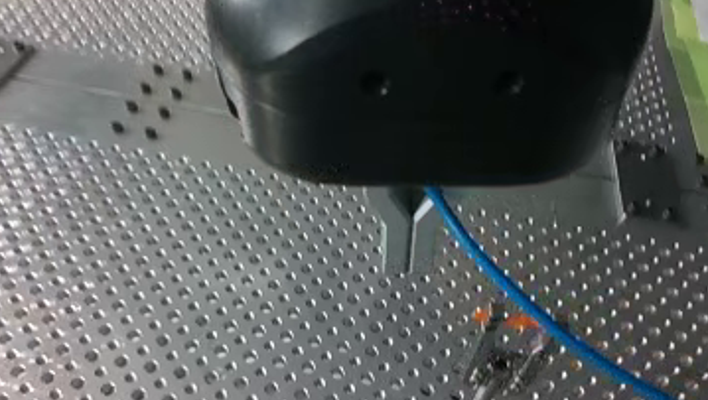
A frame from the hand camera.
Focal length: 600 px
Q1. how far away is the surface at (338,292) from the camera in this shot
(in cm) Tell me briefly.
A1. I'd estimate 43.9 cm.

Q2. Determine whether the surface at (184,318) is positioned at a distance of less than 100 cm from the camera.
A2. Yes.

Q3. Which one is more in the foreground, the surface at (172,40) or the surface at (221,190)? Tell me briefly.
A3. The surface at (221,190) is in front.

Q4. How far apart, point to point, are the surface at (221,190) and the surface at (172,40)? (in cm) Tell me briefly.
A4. Just about 22.6 cm.

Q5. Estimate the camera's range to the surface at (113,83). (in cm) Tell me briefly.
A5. It's about 58.8 cm away.

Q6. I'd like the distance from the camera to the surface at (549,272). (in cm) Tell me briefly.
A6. 46.2 cm or so.

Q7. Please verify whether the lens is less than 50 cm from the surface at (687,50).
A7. No.

